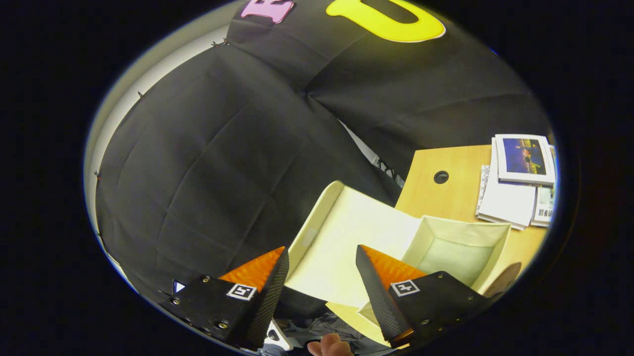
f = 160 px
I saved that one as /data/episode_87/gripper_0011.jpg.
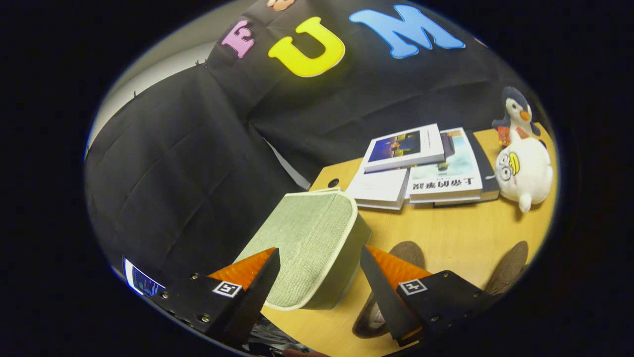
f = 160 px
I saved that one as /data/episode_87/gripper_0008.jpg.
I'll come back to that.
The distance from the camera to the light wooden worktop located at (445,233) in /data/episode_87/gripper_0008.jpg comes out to twenty-five centimetres.
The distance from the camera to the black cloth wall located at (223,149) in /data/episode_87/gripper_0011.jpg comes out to fifty-six centimetres.
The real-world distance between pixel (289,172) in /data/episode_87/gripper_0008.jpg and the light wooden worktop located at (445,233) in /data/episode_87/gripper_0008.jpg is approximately ninety-six centimetres.
